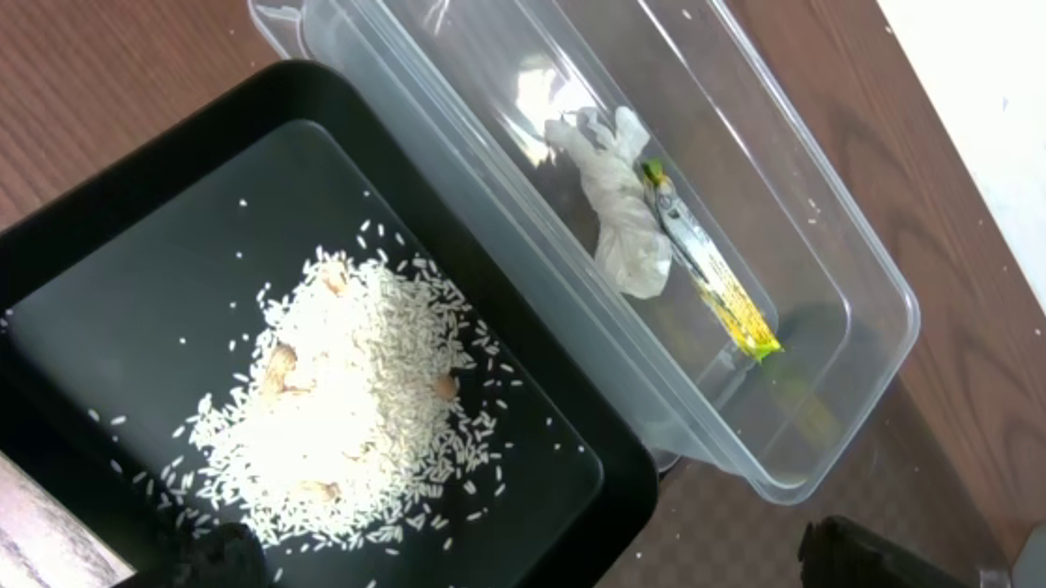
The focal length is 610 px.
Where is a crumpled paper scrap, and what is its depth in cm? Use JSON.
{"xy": [618, 188], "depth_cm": 31.4}
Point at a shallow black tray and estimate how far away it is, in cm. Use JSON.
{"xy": [115, 319], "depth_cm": 25.5}
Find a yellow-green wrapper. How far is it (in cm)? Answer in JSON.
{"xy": [721, 302], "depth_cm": 33.7}
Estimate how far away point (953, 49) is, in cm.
44.0
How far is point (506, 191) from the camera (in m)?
0.227
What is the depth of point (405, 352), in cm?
30.0
